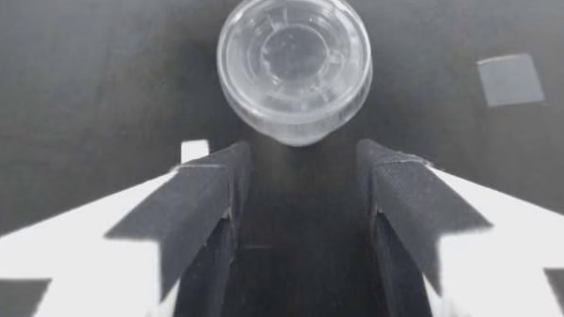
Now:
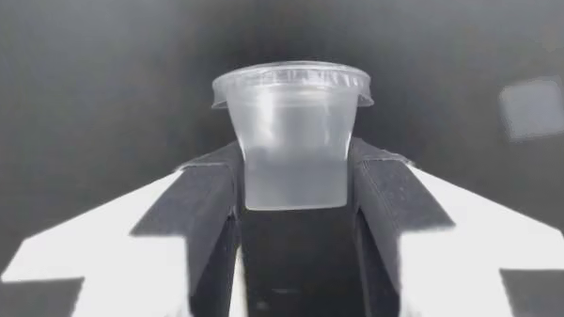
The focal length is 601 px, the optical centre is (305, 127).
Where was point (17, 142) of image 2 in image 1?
out of view
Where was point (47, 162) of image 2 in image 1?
[8, 103]
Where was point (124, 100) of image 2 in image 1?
[94, 43]
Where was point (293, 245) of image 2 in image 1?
[264, 196]
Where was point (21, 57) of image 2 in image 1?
out of view
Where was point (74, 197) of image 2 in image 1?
[35, 139]
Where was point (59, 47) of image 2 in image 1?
out of view
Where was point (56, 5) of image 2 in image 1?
out of view
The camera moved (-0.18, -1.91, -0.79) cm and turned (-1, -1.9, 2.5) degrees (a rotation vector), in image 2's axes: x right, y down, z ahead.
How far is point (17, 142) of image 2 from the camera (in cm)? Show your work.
Match in image 1: out of view, so can't triangulate
Estimated depth ≈ 20.8 cm
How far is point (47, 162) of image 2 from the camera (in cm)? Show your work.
Match in image 1: (8, 103)
Lens distortion: small
With the camera's turn undone = (8, 103) rotated by (1, 1.9, -2.5) degrees = (31, 105)
Shift in y = 105 - 162 = -57 px
Pixels from centre = 105 - 127 = -22 px
Depth = (focal length * move down - pixels from centre * move ahead) / shift = (601 * (-1.91) - (-22) * (-0.79)) / (-57) = (-1147.91 - 17.38) / (-57) = -1165.29 / (-57) = 20.4 cm
